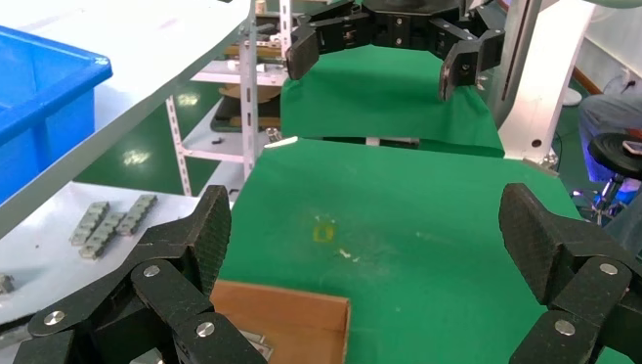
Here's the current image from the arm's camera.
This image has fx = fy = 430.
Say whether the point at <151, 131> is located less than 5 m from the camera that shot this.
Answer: Yes
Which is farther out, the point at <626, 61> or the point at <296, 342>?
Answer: the point at <626, 61>
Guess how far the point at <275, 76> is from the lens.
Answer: 1.52 m, roughly.
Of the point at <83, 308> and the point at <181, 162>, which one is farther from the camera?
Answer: the point at <181, 162>
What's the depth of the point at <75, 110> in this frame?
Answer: 0.32 m or so.
